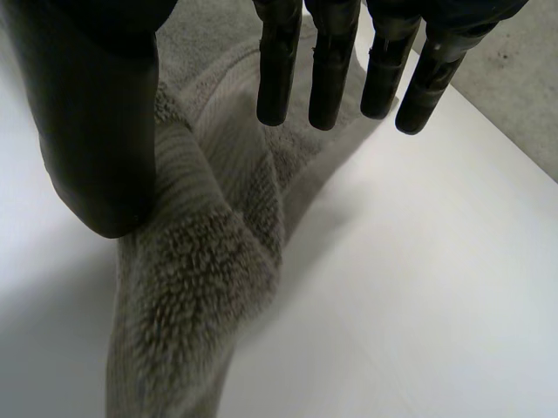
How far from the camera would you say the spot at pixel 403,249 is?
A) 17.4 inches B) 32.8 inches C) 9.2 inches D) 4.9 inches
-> C
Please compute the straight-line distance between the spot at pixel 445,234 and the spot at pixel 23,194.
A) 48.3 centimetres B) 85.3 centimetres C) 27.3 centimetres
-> C
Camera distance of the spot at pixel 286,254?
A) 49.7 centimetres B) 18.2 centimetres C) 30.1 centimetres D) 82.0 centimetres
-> B
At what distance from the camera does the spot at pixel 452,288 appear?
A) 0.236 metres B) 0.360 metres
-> A
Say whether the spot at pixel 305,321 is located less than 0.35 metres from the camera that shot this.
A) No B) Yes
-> B
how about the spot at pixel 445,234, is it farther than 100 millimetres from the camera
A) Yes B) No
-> A
